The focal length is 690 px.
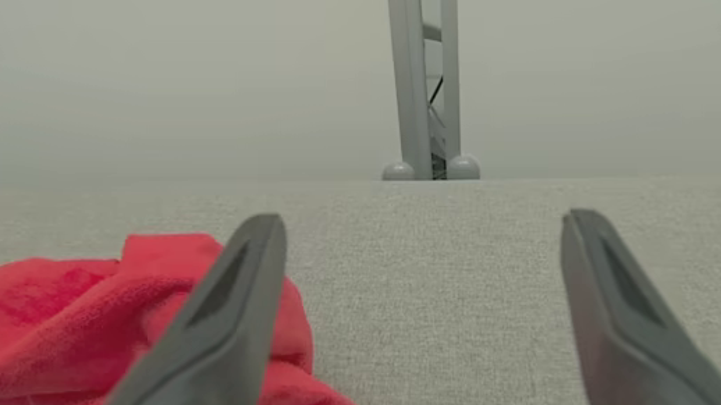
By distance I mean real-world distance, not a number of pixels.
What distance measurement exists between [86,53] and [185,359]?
76.8 centimetres

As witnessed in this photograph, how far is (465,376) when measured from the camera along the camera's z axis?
0.326 meters

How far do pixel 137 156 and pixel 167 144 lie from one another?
0.140 ft

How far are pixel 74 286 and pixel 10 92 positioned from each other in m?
0.667

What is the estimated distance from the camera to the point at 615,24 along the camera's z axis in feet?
2.279

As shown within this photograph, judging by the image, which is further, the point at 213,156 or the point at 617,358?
the point at 213,156

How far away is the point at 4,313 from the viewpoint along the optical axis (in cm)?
22.9

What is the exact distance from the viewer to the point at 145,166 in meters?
0.839

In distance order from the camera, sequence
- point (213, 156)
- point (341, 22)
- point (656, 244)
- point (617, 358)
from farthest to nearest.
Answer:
point (213, 156) > point (341, 22) > point (656, 244) > point (617, 358)

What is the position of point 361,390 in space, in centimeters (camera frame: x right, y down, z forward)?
(0.1, 8.4, 32.4)

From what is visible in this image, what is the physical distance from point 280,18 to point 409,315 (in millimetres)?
460

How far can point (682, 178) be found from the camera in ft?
1.597

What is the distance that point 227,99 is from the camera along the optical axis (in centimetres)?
78.8

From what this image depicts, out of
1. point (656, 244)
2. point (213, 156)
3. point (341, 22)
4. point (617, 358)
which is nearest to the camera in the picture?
point (617, 358)

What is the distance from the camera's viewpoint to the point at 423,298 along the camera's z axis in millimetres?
377

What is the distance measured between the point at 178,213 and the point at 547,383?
28.4 cm

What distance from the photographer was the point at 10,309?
0.754ft

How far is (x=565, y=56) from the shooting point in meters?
0.722

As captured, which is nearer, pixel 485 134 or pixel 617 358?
pixel 617 358

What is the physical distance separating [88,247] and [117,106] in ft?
1.271

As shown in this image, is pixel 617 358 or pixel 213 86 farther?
pixel 213 86

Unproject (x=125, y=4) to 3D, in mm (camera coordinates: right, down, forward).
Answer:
(-253, -212, 742)

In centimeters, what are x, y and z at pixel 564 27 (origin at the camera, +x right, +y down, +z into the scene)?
(21.6, -18.4, 70.5)
